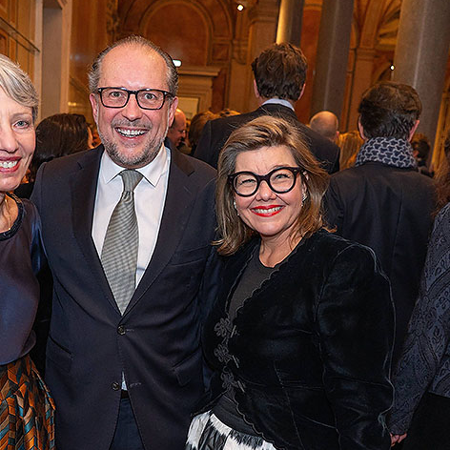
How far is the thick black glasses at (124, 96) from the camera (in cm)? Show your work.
Opposite edges: (96, 94), (174, 97)
Physical size ≈ 16.2 cm
Size in pixels = √((174 − 96)² + (97 − 94)²) = 78 px
Focal length ≈ 630 px
Depth = focal length × physical size ÷ size in pixels = 630 × 16.2 ÷ 78 = 130.8 cm
